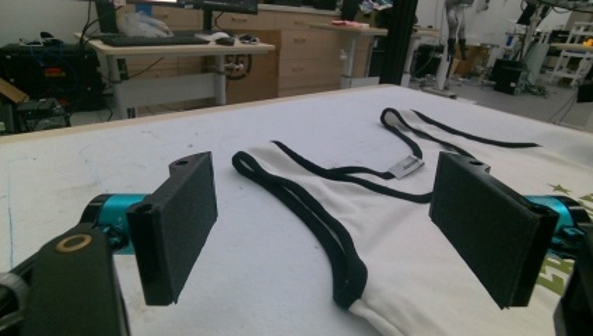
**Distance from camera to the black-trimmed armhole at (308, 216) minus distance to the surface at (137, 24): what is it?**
-117.6 cm

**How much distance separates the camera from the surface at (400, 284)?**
17.1 cm

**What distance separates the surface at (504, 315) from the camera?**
15.7 cm

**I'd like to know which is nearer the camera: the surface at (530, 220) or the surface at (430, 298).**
the surface at (530, 220)

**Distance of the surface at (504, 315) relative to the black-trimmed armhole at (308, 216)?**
12.5 cm

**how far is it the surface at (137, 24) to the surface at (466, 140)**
152.0 cm

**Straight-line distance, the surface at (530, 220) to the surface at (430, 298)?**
11.8 cm

